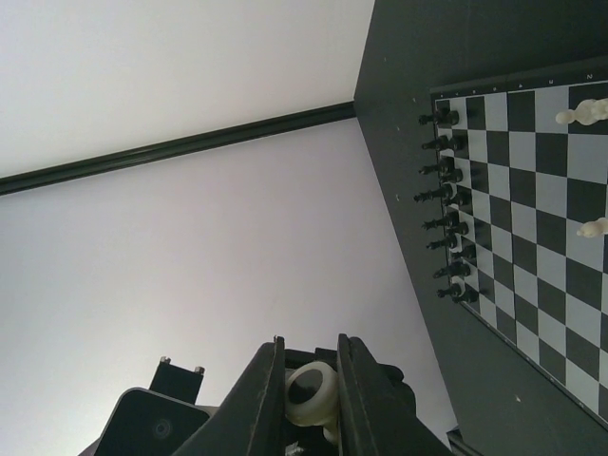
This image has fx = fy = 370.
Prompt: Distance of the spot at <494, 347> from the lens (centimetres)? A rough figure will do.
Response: 46

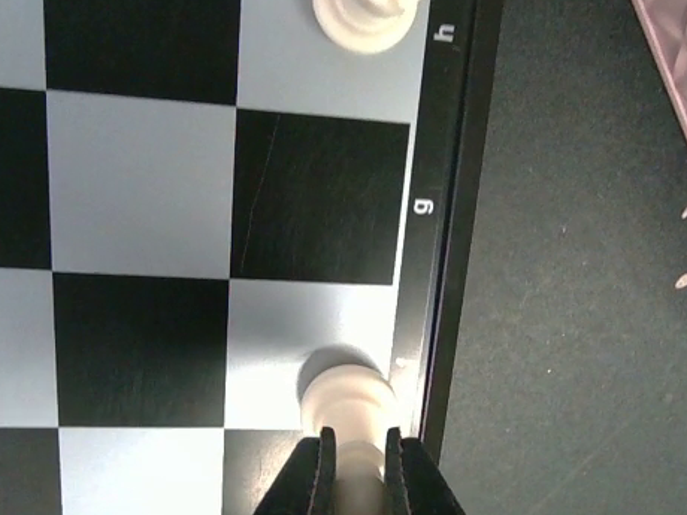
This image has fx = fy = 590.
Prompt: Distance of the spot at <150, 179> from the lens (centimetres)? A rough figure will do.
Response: 10

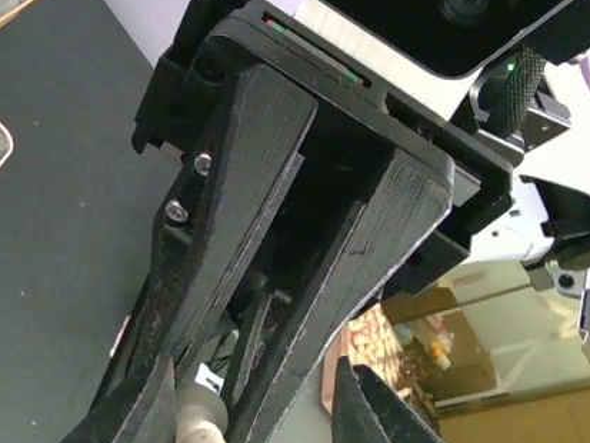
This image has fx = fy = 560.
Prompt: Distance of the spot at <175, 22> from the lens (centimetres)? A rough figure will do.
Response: 69

